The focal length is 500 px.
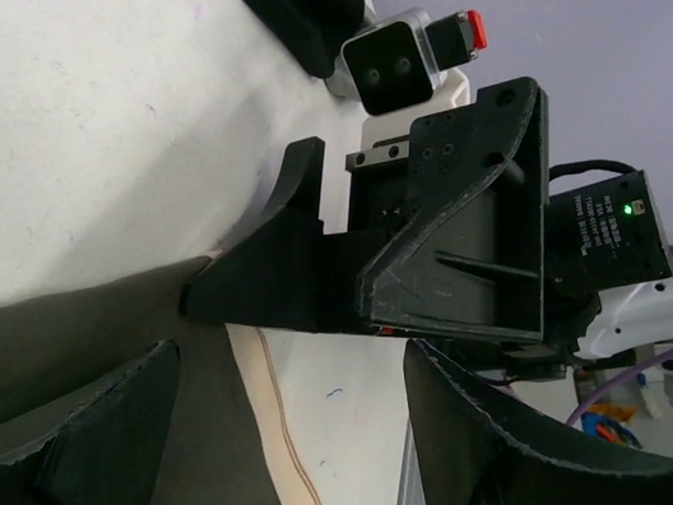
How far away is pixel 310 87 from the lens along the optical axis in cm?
36.3

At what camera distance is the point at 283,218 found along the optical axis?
225 millimetres

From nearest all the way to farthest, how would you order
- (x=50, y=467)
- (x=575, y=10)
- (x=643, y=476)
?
(x=643, y=476)
(x=50, y=467)
(x=575, y=10)

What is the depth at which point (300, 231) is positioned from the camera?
0.768ft

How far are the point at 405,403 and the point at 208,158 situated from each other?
0.974 ft

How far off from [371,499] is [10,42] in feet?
1.056

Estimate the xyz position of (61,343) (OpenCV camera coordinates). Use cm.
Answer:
(-7.9, 2.6, 13.9)

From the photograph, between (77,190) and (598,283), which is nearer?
(77,190)

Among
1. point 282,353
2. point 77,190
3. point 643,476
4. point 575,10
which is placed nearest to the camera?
point 643,476

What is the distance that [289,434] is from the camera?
0.833ft

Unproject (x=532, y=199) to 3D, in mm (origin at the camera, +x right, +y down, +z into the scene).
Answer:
(75, -20, 193)

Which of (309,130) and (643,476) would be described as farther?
(309,130)

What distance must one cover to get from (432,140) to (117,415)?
17.2cm

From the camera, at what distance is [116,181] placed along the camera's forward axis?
17.7 cm

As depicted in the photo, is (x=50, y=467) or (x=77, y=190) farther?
(x=77, y=190)

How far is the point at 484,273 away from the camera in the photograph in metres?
0.181

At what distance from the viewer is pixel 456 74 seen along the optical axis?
0.847 feet

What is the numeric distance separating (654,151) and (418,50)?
56.3cm

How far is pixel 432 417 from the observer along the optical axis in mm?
116

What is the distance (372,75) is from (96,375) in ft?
0.633

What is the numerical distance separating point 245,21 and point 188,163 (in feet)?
0.396

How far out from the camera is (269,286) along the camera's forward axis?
214mm

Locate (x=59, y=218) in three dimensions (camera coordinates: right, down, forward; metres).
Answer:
(-0.087, -0.011, 0.152)
